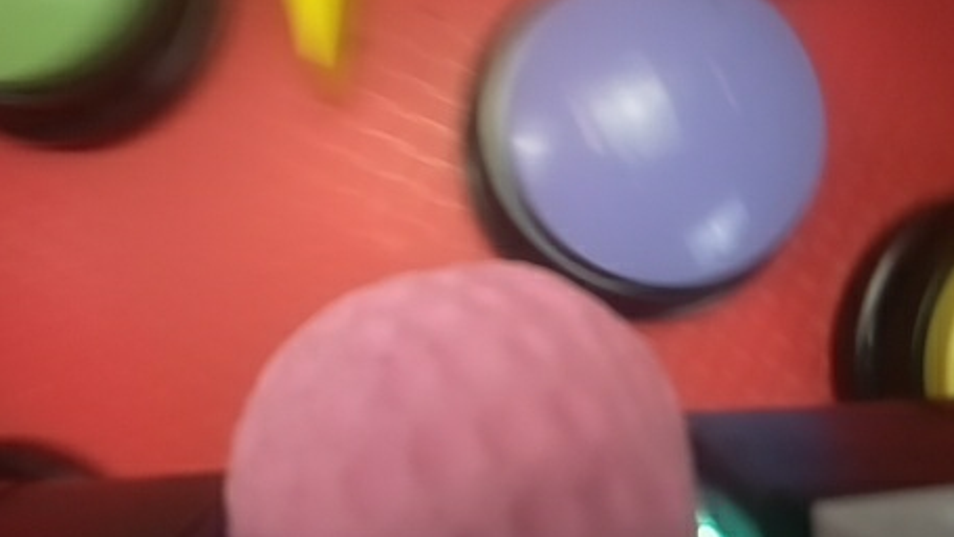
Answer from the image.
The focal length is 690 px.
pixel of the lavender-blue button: column 653, row 126
